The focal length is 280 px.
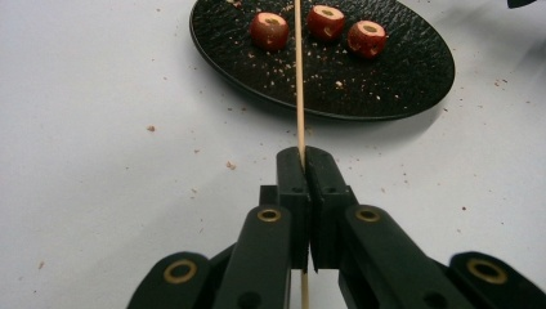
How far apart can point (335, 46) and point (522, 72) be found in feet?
0.61

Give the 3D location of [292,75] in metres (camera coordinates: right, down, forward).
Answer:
(0.014, -0.057, 0.199)

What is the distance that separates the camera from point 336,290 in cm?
12.5

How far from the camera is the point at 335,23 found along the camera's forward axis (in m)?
0.22

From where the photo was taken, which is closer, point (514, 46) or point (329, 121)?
point (329, 121)

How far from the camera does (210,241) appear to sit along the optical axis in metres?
0.13

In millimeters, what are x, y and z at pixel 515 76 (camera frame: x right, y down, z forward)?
(226, -73, 258)

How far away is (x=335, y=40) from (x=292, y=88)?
0.289 feet

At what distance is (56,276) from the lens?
11.5 cm

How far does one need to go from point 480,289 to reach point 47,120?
20.8 centimetres

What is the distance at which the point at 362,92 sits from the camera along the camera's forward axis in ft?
0.64

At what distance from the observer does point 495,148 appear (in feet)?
0.64

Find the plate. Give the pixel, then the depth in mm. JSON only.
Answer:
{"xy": [398, 83], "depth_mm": 206}

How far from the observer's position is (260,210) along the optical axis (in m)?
0.07

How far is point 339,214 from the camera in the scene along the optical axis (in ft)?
0.25

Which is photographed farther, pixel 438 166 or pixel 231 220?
pixel 438 166

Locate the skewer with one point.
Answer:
(298, 83)

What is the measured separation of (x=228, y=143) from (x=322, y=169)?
0.297ft

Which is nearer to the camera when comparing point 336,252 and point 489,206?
point 336,252
